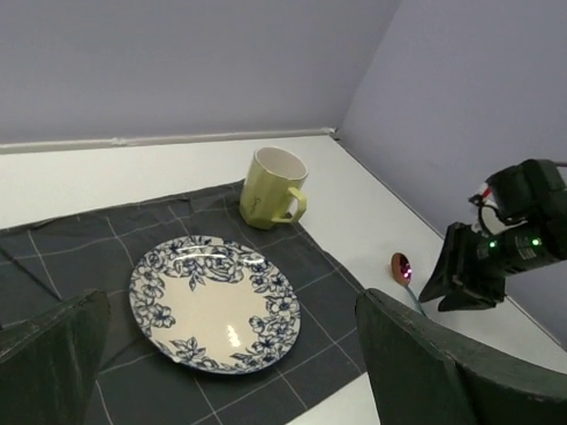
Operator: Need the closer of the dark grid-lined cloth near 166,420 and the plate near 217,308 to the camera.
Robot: The dark grid-lined cloth is in front.
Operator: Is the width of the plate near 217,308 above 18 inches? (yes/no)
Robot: no
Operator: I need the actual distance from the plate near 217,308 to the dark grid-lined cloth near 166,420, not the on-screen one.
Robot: It's about 156 millimeters.
